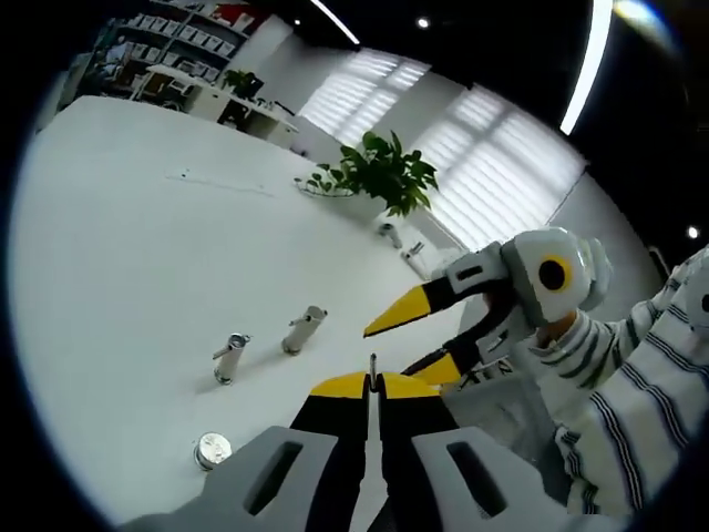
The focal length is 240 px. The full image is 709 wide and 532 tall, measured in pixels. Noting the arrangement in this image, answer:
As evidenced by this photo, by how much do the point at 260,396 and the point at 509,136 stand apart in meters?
2.921

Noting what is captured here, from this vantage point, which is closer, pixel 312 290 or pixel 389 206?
pixel 312 290

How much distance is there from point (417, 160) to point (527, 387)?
81.5cm

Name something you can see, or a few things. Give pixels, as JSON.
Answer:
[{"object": "cotter pin", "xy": [373, 367]}]

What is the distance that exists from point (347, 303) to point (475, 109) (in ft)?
9.555

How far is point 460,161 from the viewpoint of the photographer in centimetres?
225.8

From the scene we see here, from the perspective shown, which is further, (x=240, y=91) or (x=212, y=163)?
(x=240, y=91)

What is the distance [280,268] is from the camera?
35.0 centimetres

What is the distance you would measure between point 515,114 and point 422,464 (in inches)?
122.64

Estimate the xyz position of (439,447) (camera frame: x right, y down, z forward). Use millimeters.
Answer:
(19, 49, 50)

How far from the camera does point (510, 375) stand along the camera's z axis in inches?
11.82

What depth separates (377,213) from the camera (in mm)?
881

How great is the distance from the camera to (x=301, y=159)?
1.166 m

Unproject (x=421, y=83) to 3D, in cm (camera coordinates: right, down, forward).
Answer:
(69.2, -252.4, 237.9)

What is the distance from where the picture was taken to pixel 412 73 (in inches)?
96.19

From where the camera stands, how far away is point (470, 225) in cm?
226.1

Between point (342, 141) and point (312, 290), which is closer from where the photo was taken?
point (312, 290)

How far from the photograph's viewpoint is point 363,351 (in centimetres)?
33.3
